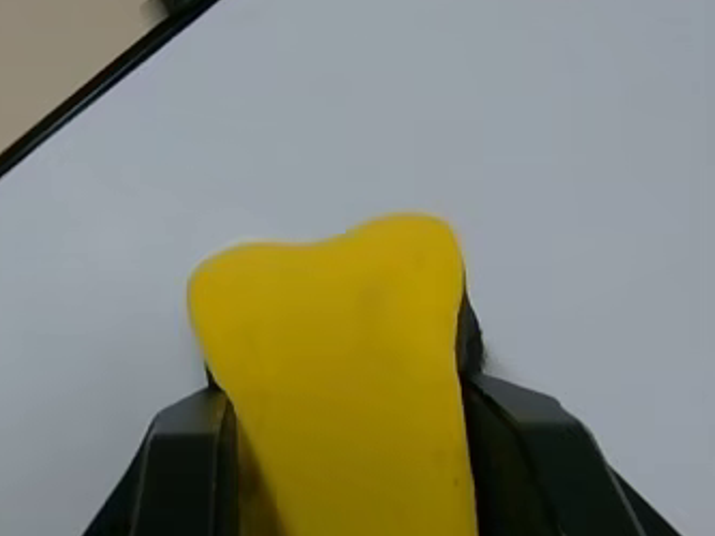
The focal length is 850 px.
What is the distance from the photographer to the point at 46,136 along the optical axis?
0.154 metres

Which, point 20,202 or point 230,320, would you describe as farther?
point 20,202

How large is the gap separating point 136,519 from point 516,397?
4.4 centimetres

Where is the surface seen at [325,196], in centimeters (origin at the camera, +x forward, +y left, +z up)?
(13.8, 0.5, 1.1)

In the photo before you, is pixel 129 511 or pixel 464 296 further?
pixel 464 296

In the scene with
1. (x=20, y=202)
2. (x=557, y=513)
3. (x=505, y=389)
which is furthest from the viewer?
(x=20, y=202)

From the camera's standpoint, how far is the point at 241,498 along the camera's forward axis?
0.088 meters

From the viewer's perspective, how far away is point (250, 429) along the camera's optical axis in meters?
0.092

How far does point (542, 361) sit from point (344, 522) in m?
0.045

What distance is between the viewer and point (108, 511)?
7.5 cm

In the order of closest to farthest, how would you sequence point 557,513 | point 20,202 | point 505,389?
point 557,513
point 505,389
point 20,202

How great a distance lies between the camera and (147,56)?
6.36 inches

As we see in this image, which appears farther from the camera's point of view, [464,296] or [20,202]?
[20,202]

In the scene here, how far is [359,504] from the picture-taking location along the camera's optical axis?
8.5 cm

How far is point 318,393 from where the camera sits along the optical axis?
0.093m

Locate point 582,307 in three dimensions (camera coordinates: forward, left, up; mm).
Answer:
(122, -31, -6)

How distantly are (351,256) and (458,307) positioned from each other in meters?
0.015

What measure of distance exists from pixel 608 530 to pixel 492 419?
0.021 m

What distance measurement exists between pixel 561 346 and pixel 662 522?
48 mm

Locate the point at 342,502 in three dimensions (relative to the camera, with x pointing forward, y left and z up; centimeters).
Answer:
(8.6, 0.2, -2.4)

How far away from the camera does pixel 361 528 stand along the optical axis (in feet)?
0.275

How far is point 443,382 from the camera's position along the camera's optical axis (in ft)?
0.305
